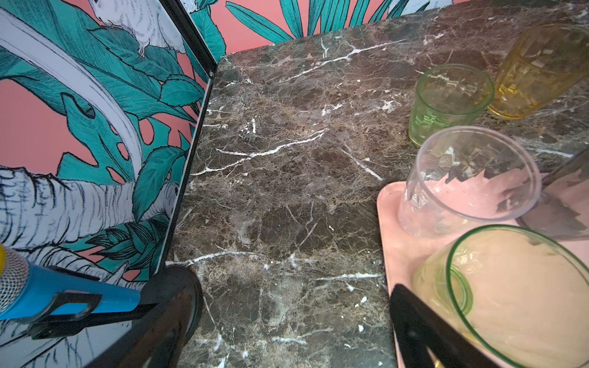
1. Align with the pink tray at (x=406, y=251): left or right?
Right
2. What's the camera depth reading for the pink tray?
About 11.0 in
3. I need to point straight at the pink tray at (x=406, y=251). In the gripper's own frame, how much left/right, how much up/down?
Right: 6.4 in and down: 4.8 in
